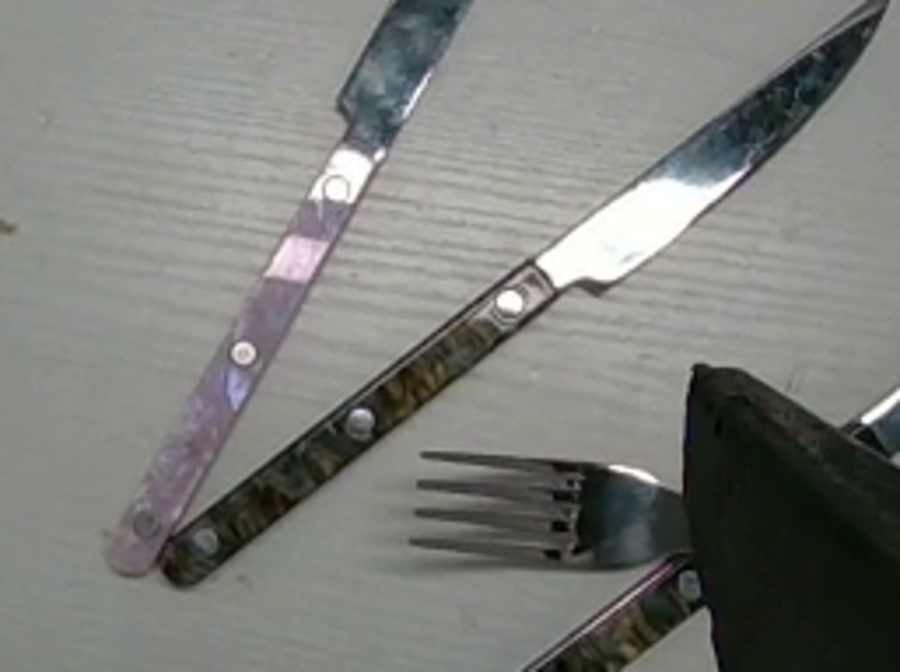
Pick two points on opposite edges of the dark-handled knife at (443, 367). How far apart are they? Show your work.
Physical size ≈ 22.0 cm
Edge pixels: (167, 577), (868, 47)
Apparent size = √((868 - 167)² + (577 - 47)²) = 879 px
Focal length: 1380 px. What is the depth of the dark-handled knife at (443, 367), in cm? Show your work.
Depth = focal length · physical size / apparent size = 1380 · 22.0 / 879 = 34.5 cm
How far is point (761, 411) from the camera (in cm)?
12.4
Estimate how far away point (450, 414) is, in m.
0.33
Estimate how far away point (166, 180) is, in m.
0.34
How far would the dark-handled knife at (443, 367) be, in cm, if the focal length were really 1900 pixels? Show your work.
Depth = focal length · physical size / apparent size = 1900 · 22.0 / 879 = 47.6 cm
